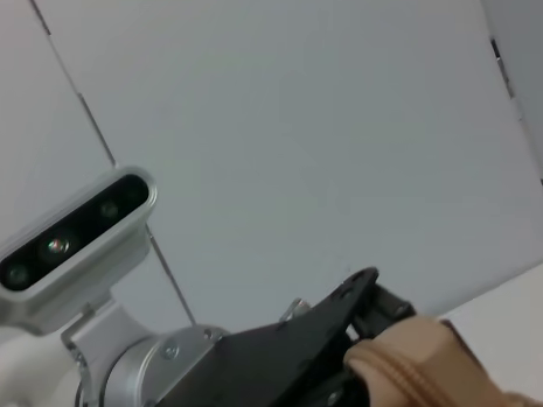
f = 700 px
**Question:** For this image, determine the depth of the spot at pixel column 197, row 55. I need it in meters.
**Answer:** Approx. 0.700 m.

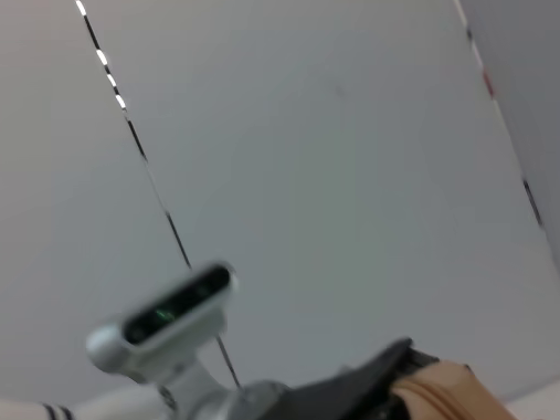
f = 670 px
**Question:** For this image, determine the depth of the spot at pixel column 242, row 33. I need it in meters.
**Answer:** Approx. 0.777 m.

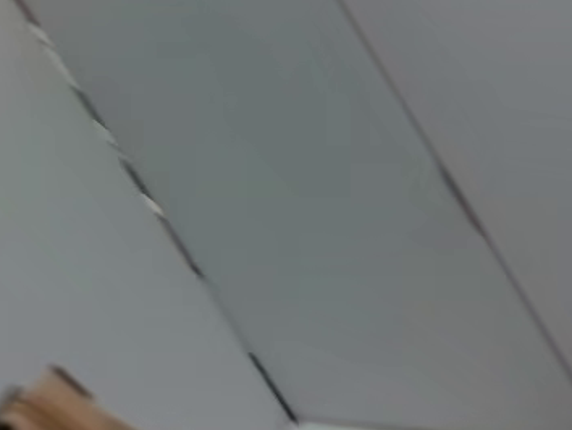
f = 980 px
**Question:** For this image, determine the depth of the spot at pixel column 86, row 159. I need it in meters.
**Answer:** Approx. 0.944 m.

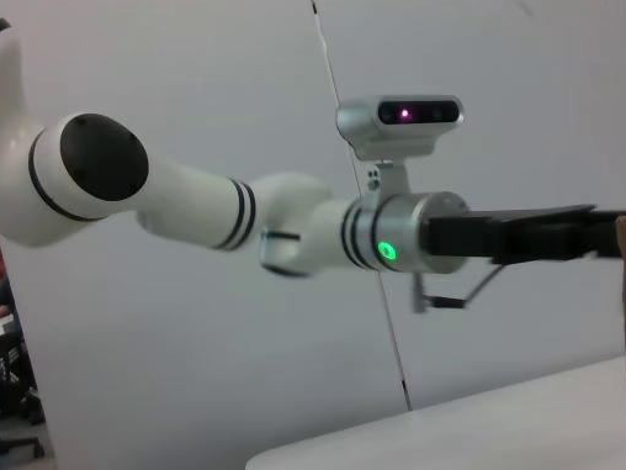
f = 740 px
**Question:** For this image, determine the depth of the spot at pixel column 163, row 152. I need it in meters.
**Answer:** Approx. 0.854 m.

